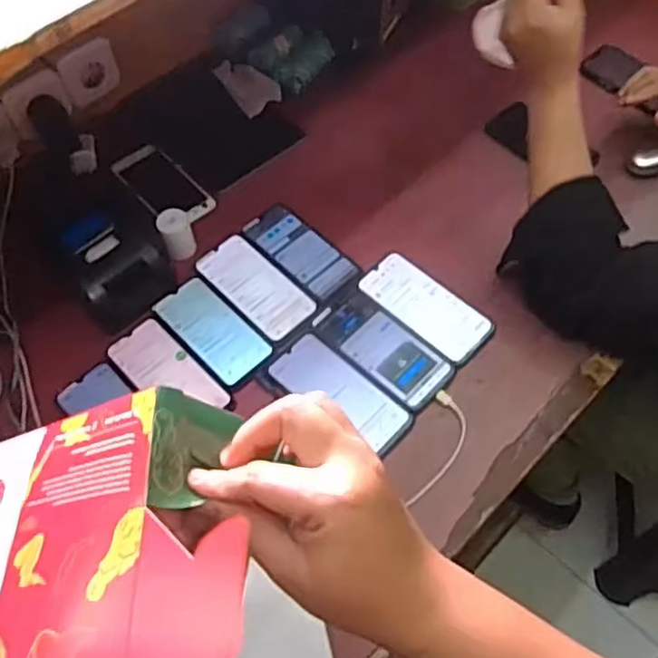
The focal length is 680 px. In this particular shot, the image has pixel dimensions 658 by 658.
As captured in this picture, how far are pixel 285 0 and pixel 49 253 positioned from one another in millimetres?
506

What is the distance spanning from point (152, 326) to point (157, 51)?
412 mm

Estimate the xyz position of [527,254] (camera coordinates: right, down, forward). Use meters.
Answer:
(0.240, -0.091, 0.824)

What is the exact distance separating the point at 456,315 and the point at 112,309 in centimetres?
41.1

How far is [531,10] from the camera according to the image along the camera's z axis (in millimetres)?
673

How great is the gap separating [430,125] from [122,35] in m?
0.438

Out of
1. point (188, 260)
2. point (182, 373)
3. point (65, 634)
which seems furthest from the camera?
point (188, 260)

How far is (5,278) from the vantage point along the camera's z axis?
0.821 m

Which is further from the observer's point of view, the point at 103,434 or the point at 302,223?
the point at 302,223

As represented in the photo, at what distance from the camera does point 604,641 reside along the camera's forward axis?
1.387 m

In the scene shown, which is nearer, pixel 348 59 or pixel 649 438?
pixel 649 438

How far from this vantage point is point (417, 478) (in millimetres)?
715

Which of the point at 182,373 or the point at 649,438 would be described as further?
the point at 649,438

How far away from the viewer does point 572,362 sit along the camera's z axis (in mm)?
785

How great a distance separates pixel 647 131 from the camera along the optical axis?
962 mm

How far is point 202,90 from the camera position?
1.025 metres

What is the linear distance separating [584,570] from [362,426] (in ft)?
2.976

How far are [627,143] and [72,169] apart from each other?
77.7cm

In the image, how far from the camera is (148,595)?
289mm

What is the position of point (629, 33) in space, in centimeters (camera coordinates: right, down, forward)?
(47.8, -46.9, 107.8)

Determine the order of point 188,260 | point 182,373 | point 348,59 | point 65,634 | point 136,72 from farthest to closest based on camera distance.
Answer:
1. point 348,59
2. point 136,72
3. point 188,260
4. point 182,373
5. point 65,634

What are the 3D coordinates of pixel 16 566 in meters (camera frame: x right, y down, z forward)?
(-0.155, 0.117, 0.336)

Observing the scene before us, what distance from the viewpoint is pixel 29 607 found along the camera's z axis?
1.048 ft
